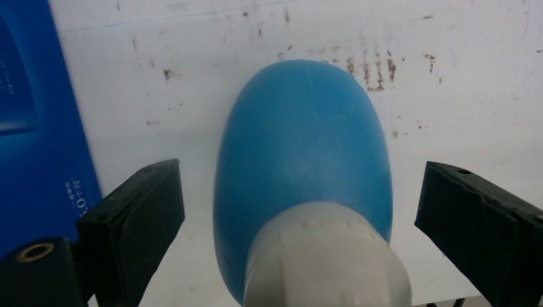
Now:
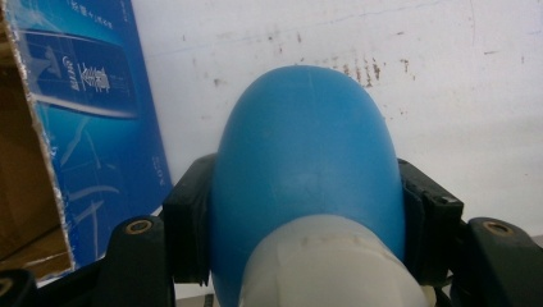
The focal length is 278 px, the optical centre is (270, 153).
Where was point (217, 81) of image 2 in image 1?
[168, 72]
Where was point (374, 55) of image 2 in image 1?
[390, 47]
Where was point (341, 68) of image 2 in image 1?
[343, 62]
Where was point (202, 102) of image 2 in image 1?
[147, 102]
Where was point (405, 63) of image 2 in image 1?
[431, 59]
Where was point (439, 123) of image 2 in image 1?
[467, 142]
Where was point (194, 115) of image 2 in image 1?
[135, 120]
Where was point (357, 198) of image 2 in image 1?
moved
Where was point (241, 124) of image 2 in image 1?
on the gripper
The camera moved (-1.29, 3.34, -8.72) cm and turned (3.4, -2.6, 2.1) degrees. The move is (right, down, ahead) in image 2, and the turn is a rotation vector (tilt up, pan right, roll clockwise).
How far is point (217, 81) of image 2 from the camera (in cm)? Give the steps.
Same point in image 1: (168, 72)
Lens distortion: small
With the camera's turn undone = (168, 72) rotated by (-3.4, 2.6, -2.1) degrees = (181, 94)
Shift in x = 181 - 217 = -36 px
Pixels from centre = 181 - 270 = -89 px
Depth = (focal length * move right - pixels from centre * move ahead) / shift = (278 * (-1.29) - (-89) * (-8.72)) / (-36) = (-358.62 - 776.08) / (-36) = -1134.7 / (-36) = 31.5 cm
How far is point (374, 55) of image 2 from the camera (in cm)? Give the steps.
Same point in image 1: (390, 47)
Lens distortion: small
With the camera's turn undone = (390, 47) rotated by (-3.4, 2.6, -2.1) degrees = (399, 59)
Shift in x = 399 - 374 = 25 px
Pixels from centre = 399 - 270 = 129 px
Depth = (focal length * move right - pixels from centre * move ahead) / shift = (278 * (-1.29) - 129 * (-8.72)) / 25 = (-358.62 - (-1124.88)) / 25 = 766.26 / 25 = 30.7 cm
